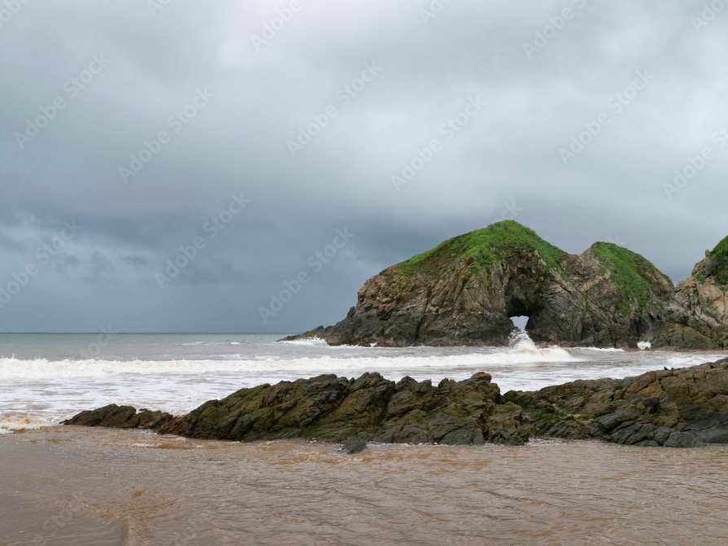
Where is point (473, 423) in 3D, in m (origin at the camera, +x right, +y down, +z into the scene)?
(2.33, 3.19, 10.78)

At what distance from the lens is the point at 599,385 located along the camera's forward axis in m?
14.0

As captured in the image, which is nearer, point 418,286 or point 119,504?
point 119,504

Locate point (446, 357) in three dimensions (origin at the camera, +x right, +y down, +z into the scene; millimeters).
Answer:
(6084, 6198, 37432)

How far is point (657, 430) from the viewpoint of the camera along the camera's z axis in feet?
34.5

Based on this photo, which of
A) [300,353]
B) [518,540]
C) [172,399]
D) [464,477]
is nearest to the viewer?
[518,540]

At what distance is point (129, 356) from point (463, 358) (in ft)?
74.6

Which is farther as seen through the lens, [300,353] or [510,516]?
[300,353]

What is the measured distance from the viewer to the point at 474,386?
13.0 m

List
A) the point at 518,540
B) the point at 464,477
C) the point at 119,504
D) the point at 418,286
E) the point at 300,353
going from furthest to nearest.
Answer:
the point at 418,286 → the point at 300,353 → the point at 464,477 → the point at 119,504 → the point at 518,540

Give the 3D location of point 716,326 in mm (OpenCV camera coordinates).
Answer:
(36449, 5532, 51879)

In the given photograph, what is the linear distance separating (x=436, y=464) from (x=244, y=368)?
20521 mm

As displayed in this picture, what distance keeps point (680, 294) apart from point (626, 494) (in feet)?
197

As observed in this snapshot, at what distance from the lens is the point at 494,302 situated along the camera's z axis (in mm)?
63716

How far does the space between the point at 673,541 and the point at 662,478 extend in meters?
2.99

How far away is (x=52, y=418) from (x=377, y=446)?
831cm

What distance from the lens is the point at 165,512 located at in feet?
19.1

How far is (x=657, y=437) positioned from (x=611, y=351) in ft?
148

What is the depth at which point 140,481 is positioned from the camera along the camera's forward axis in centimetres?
721

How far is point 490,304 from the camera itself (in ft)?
207

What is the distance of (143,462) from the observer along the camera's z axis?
846 cm

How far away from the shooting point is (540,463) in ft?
27.5

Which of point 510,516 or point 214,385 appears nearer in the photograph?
point 510,516
